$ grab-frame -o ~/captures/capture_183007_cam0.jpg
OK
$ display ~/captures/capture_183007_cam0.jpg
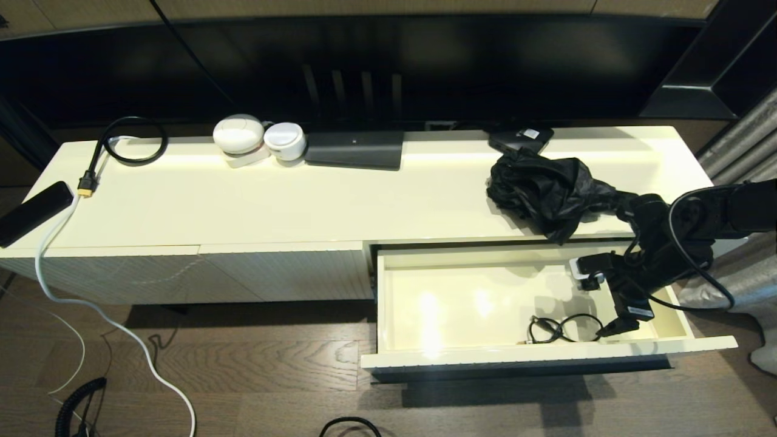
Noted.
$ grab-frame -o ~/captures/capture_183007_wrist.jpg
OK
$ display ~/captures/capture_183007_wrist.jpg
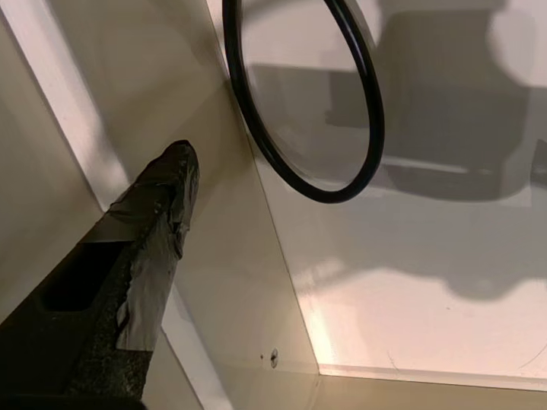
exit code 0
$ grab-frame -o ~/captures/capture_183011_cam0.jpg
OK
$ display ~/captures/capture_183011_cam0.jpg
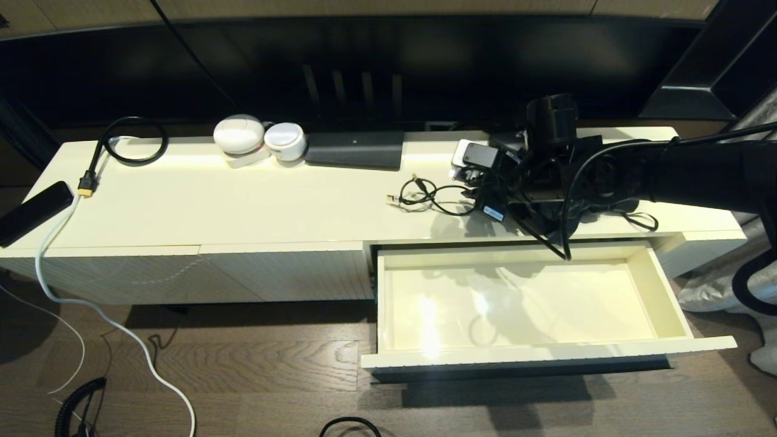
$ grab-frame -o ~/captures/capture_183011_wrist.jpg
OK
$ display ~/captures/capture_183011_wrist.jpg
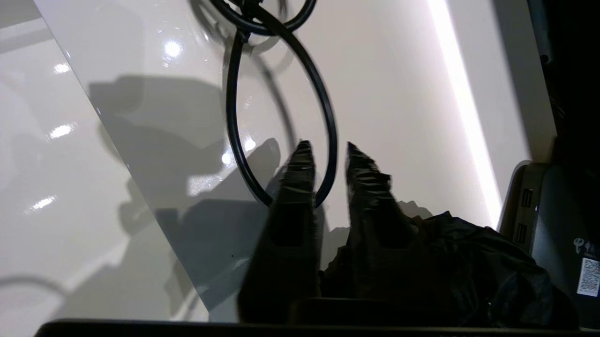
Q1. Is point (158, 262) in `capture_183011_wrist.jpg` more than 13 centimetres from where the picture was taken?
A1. Yes.

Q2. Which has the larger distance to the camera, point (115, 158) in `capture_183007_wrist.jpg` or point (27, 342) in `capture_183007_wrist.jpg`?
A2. Point (115, 158) in `capture_183007_wrist.jpg`.

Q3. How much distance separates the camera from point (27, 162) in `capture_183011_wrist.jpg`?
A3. 22.7 centimetres.

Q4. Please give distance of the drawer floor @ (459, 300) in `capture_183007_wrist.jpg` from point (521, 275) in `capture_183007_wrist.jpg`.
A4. 2.8 centimetres.

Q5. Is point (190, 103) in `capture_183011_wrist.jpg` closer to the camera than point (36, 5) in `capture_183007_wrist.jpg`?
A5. No.

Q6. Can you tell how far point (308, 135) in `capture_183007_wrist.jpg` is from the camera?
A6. 17.9 centimetres.

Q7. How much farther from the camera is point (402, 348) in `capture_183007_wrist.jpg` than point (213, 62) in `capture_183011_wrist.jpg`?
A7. 7.7 centimetres.

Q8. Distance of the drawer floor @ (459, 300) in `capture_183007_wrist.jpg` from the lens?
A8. 19.7 centimetres.

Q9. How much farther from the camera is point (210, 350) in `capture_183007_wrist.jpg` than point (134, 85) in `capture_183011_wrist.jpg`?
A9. 3.4 centimetres.

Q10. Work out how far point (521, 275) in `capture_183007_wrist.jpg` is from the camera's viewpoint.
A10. 18.1 centimetres.

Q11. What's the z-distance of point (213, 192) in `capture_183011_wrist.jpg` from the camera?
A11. 14.9 centimetres.

